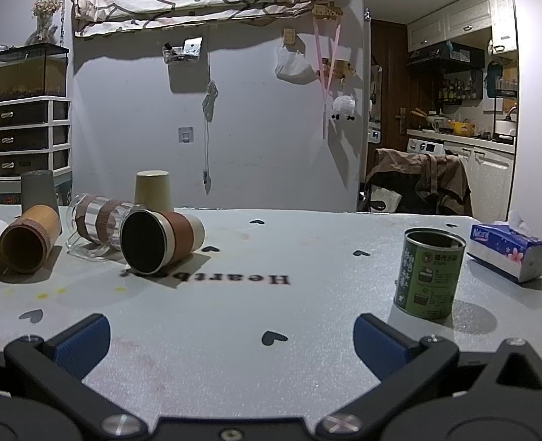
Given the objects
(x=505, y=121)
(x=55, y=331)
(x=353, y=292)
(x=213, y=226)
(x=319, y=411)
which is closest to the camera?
(x=319, y=411)

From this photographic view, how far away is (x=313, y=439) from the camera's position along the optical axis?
0.177ft

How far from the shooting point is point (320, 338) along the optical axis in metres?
0.34

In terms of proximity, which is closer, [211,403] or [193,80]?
[211,403]

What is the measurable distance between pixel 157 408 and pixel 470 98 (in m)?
3.39

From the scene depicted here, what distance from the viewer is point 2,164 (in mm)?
1076

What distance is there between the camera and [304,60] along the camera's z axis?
4.157 feet

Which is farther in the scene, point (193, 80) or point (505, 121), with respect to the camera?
point (505, 121)

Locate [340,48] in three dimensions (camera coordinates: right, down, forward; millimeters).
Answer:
(263, -622, 1256)

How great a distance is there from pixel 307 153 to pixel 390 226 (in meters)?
0.70

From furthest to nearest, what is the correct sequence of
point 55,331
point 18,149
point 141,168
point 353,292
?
1. point 141,168
2. point 18,149
3. point 353,292
4. point 55,331

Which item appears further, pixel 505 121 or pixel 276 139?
pixel 505 121

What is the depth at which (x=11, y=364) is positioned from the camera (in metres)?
0.07

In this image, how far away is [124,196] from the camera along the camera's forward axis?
1.36 meters

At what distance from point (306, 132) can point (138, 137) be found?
0.62 m

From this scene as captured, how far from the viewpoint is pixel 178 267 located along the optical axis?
48.7cm

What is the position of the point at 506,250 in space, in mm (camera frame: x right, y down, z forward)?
(345, 42, 471)

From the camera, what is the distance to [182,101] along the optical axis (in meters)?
1.29

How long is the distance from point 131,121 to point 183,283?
1045 mm

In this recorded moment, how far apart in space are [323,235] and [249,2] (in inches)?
37.99

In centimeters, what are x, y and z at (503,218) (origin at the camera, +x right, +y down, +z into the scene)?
(135.3, -1.2, 188.5)

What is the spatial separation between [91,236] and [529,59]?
84.17 inches

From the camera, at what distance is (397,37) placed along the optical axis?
3187mm
